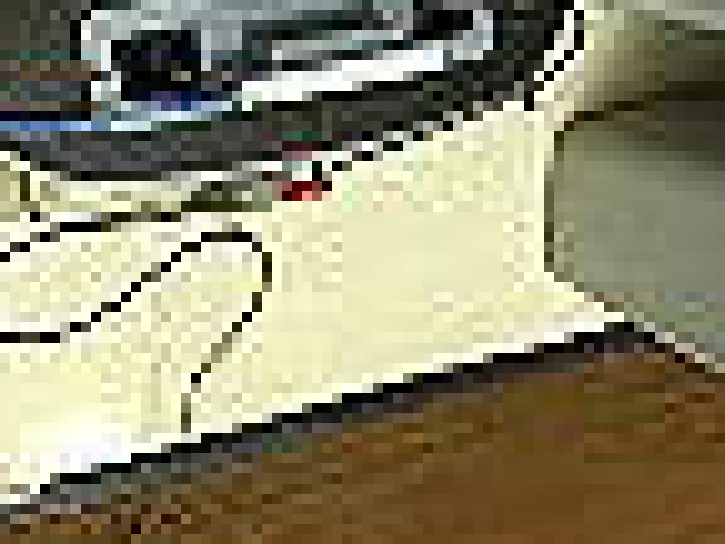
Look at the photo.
depth of the point at [55, 317]
A. 62.3 inches
B. 31.7 inches
C. 44.5 inches

B

depth of the point at [25, 206]
A. 14.0 inches
B. 5.1 inches
C. 8.4 inches
D. 23.2 inches

D

depth of the point at [548, 377]
A. 12.6 inches
B. 24.0 inches
C. 45.7 inches

C

depth of the point at [347, 55]
A. 16.9 inches
B. 3.6 inches
C. 7.7 inches

A

depth of the point at [377, 347]
A. 40.2 inches
B. 62.4 inches

A

